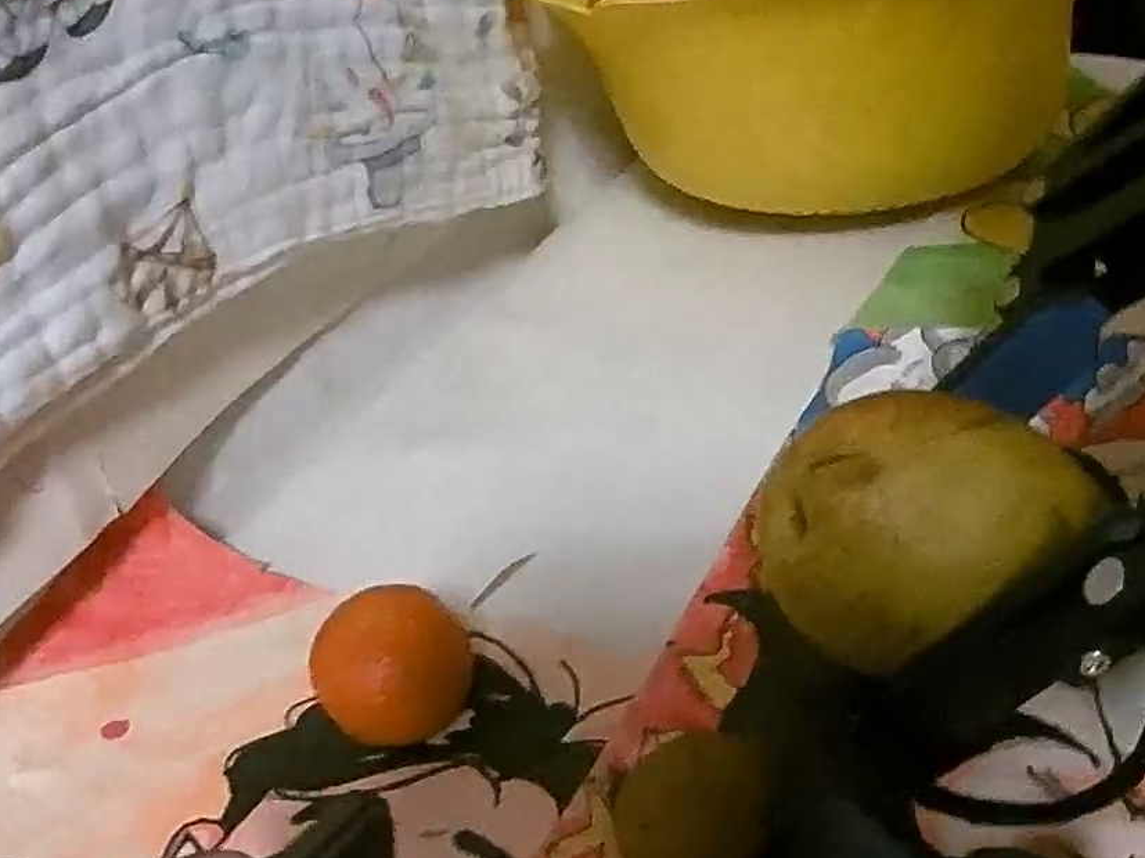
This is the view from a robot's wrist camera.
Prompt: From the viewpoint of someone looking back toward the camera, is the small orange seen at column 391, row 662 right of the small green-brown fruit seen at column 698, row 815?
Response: yes

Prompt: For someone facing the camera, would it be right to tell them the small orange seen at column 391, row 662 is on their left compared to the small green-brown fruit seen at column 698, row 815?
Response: no

